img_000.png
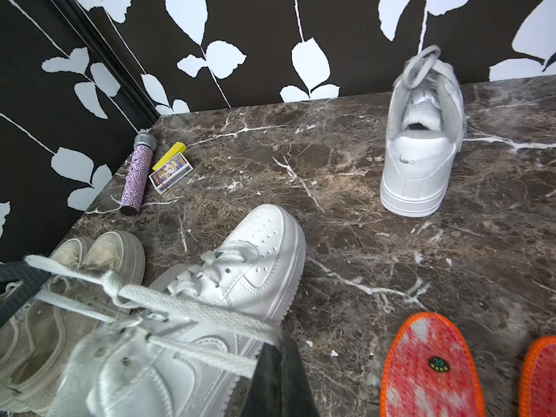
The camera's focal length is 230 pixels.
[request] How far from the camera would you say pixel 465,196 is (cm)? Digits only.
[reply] 30.6
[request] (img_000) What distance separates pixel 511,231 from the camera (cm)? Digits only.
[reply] 26.9
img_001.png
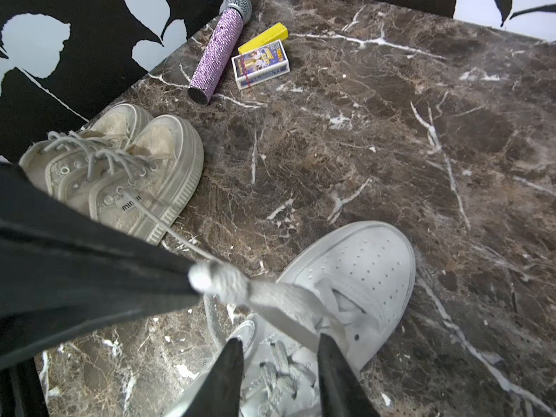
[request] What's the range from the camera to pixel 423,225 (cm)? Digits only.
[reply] 24.4
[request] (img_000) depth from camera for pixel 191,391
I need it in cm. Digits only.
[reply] 12.7
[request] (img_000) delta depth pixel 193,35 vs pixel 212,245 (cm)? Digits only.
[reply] 13.8
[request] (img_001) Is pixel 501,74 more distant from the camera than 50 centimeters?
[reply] no
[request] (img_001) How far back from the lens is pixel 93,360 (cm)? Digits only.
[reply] 25.2
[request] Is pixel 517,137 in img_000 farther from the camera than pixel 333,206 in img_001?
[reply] yes
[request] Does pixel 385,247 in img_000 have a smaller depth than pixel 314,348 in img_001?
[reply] no
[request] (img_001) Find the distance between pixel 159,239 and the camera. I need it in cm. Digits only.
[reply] 29.4
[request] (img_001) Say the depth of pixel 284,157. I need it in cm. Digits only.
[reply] 31.7
